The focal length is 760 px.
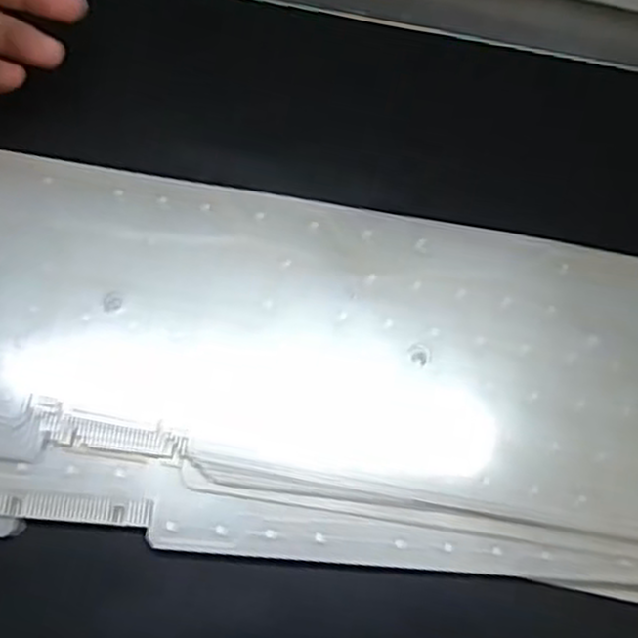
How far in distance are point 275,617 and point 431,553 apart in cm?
6.3

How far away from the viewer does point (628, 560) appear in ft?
0.98

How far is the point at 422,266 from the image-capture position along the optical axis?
31.9cm

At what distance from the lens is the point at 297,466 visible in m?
0.29

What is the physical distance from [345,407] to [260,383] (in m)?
0.04

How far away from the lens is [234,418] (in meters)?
0.29

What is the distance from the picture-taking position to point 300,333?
30.5 cm

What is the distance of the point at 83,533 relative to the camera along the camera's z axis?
287 mm

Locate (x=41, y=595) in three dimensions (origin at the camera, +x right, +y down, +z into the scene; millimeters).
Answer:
(-103, 103, 282)

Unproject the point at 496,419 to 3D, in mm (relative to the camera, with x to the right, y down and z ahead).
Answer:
(69, 39, 305)

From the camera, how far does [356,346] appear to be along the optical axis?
1.007 ft

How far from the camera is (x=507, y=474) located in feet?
0.98

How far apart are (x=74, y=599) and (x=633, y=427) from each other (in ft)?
0.74

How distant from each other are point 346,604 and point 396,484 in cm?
4.8

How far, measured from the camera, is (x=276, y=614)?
0.934 ft

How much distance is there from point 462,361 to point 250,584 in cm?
11.9

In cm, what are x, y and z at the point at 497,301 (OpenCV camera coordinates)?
(7.3, -0.7, 31.8)
